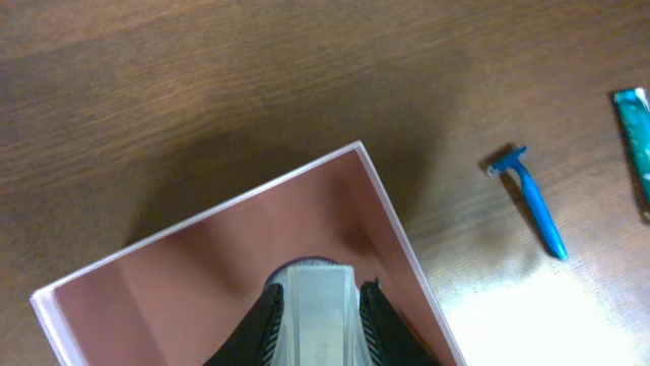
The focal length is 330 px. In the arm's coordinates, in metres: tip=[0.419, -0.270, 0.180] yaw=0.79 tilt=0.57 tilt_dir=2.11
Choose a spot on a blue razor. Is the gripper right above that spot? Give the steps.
Blue razor: at (509, 163)
Spot straight below the gripper: (322, 300)
Gap right in the picture ≈ 0.203 m
Gap up in the picture ≈ 0.075 m
Picture right, in the arm's axes = (cos(yaw), sin(yaw)) = (cos(0.79), sin(0.79)) = (0.704, 0.710)
Picture up, in the arm's axes = (-sin(yaw), cos(yaw)) = (-0.710, 0.704)
Move = gap right · picture right + gap up · picture up = 0.203 · (0.704, 0.710) + 0.075 · (-0.710, 0.704) = (0.090, 0.197) m
Goal = tip + move = (0.419, -0.270) + (0.090, 0.197) = (0.509, -0.073) m
Distance to move = √(0.090² + 0.197²) = 0.217 m
Lined up (within 0.02 m)? 0.217 ≥ 0.02, so no
